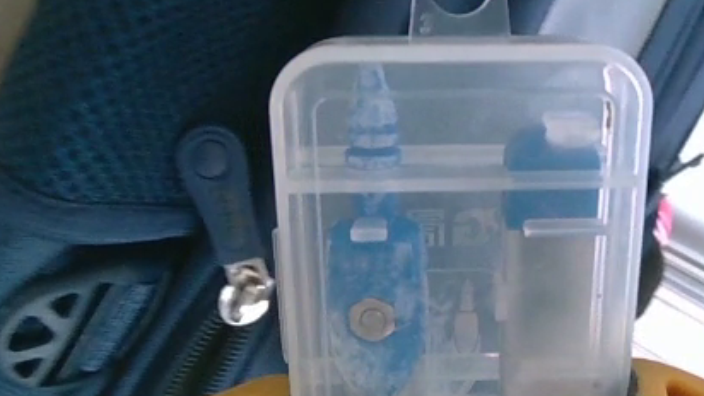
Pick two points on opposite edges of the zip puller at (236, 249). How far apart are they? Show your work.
Physical span: about 4.5 cm
Edge pixels: (202, 126), (257, 320)
Span in the image = sqrt((257 - 202)^2 + (320 - 126)^2) = 202 px
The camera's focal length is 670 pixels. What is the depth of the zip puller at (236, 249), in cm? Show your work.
Distance = focal length * physical span / span in the image = 670 * 4.5 / 202 = 14.9 cm
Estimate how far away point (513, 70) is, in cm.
7.6
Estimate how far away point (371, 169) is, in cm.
7.7
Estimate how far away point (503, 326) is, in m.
0.08
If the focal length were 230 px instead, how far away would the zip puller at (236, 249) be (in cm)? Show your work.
Distance = focal length * physical span / span in the image = 230 * 4.5 / 202 = 5.1 cm
